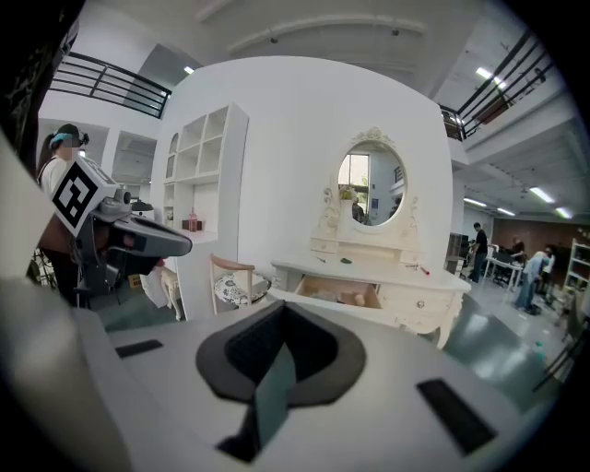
Say how much deeper the point at 185,192 sits than the open drawer at 337,293. Give it in cm. Use a full sentence. How much farther the point at 185,192 is than the open drawer at 337,293 from the camera: 66.7 centimetres.
